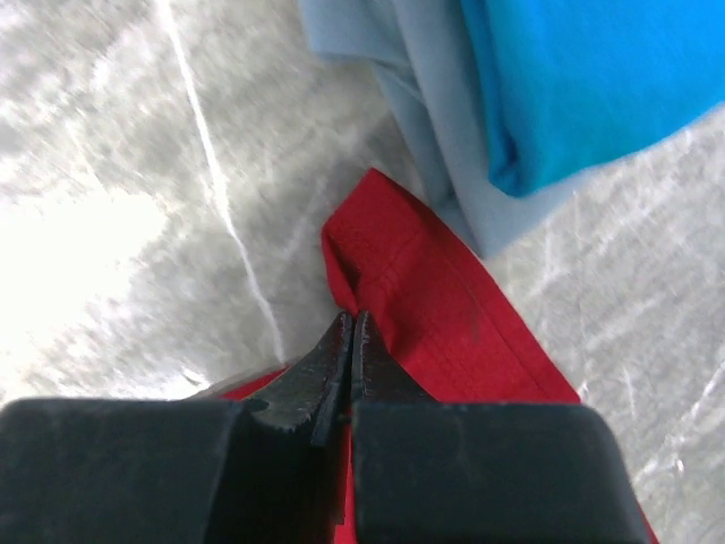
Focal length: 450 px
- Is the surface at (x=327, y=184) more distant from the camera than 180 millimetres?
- no
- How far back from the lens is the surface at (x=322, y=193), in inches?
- 5.5 inches
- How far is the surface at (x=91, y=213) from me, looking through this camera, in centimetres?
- 12.4 centimetres
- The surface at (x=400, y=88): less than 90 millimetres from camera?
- no
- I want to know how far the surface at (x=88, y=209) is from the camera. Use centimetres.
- 12.4 centimetres
